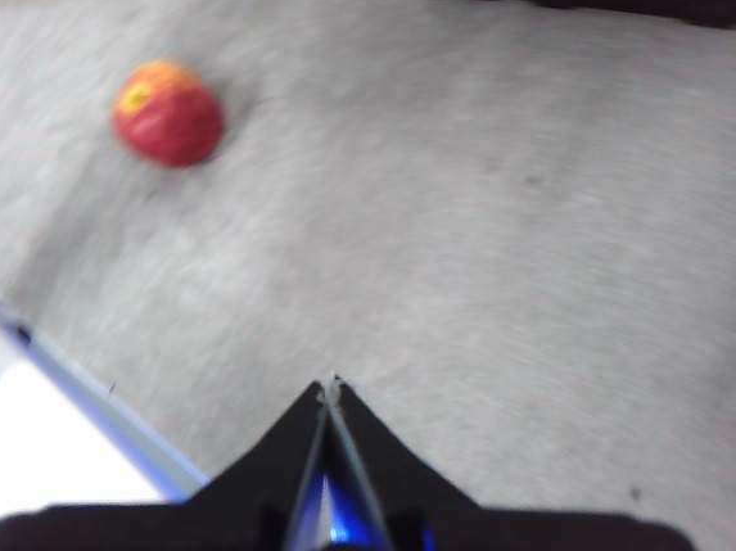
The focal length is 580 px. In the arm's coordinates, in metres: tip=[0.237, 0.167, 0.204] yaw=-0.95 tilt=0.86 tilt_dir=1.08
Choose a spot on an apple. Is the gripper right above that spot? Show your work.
Apple: at (167, 112)
Going straight down, the gripper lands at: (505, 458)
Error right in the picture ≈ -0.194 m
Error up in the picture ≈ 0.230 m
Picture right, in the arm's axes = (cos(yaw), sin(yaw)) = (cos(-0.95), sin(-0.95)) = (0.582, -0.813)
Picture up, in the arm's axes = (-sin(yaw), cos(yaw)) = (0.813, 0.582)
Move = error right * picture right + error up * picture up = -0.194 * (0.582, -0.813) + 0.230 * (0.813, 0.582) = (0.074, 0.292) m
Target = tip + move = (0.237, 0.167) + (0.074, 0.292) = (0.311, 0.459) m
Length of the move = sqrt(0.074^2 + 0.292^2) = 0.301 m
Lined up (within 0.02 m)? 0.301 >= 0.02, so no
